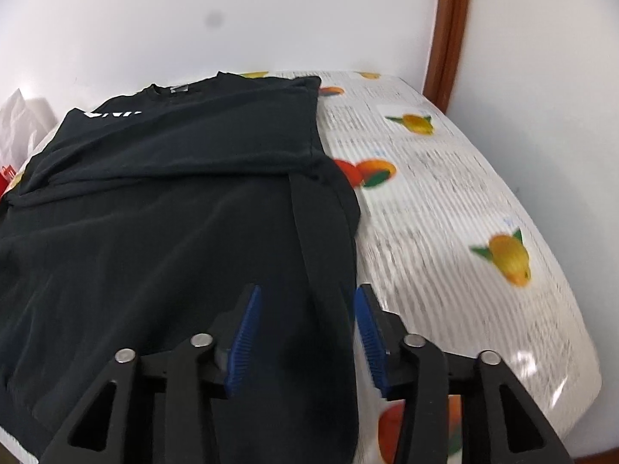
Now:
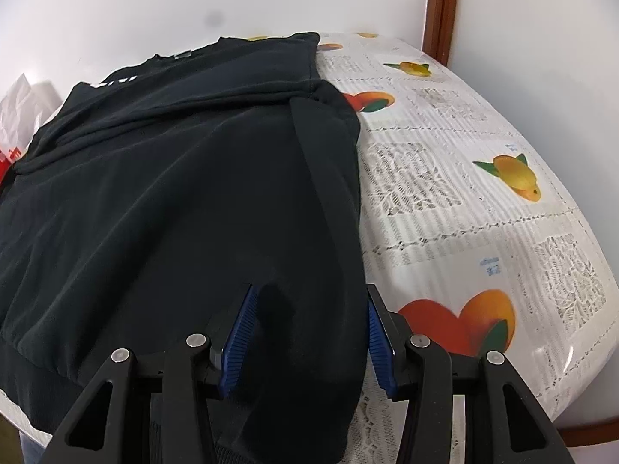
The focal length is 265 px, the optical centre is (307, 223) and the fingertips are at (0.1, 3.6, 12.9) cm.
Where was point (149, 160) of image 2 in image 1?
[147, 236]
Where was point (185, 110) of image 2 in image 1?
[181, 174]
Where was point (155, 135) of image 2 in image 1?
[151, 202]
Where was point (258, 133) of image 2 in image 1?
[258, 222]
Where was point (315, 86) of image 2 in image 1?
[315, 162]
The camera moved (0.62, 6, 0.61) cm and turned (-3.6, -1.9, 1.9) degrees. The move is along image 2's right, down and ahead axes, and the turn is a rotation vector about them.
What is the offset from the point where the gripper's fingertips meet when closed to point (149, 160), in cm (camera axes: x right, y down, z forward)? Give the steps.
Match in image 1: (147, 236)
Lens distortion: too large to triangulate
Depth ≈ 19.4 cm
Right of the camera ≈ -13.6 cm
Down from the camera ≈ -5.4 cm
Offset = (right, down, depth) - fingertips = (-13.6, -5.4, 19.4) - (0.1, 3.6, 12.9) = (-13.7, -9.0, 6.5) cm
Would the fingertips close on that exact spot? no
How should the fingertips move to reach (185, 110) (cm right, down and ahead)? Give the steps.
Match in image 1: (181, 174)
Lens distortion: too large to triangulate
Depth ≈ 23.7 cm
Right of the camera ≈ -12.7 cm
Down from the camera ≈ -11.8 cm
Offset = (right, down, depth) - fingertips = (-12.7, -11.8, 23.7) - (0.1, 3.6, 12.9) = (-12.8, -15.4, 10.8) cm
Would the fingertips close on that exact spot? no
